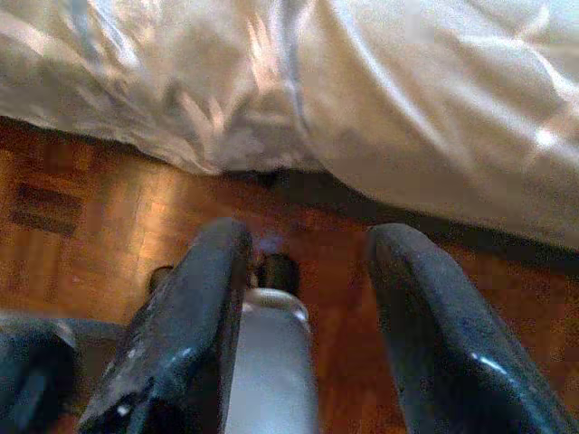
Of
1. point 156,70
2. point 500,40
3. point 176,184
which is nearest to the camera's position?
point 500,40

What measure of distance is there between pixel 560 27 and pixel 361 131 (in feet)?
0.282

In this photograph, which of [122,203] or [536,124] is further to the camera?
[122,203]

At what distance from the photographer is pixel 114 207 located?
0.670 metres

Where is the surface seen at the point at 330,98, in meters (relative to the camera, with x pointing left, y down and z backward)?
(-0.020, -0.055, -0.175)

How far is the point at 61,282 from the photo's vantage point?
69.8 cm

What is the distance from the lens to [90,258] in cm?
68.9

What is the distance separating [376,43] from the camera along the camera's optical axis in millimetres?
156

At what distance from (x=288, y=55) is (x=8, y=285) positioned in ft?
2.615

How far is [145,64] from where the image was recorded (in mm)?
194

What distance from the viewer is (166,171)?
65.5 cm

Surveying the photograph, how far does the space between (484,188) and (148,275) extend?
2.078 ft

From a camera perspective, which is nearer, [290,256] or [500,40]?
[500,40]

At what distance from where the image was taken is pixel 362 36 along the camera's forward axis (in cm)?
15.7

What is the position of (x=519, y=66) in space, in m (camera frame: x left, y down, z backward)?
(-0.093, -0.059, -0.145)

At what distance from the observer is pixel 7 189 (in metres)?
0.699

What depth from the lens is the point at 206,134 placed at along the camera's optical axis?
23.1cm

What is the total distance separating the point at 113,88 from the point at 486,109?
199 mm

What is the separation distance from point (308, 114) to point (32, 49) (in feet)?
0.541

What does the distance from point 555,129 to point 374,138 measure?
0.247ft

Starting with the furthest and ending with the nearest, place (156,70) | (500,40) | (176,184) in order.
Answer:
(176,184), (156,70), (500,40)

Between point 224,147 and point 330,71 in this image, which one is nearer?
point 330,71

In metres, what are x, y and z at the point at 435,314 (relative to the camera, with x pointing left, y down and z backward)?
(-0.025, 0.018, -0.062)
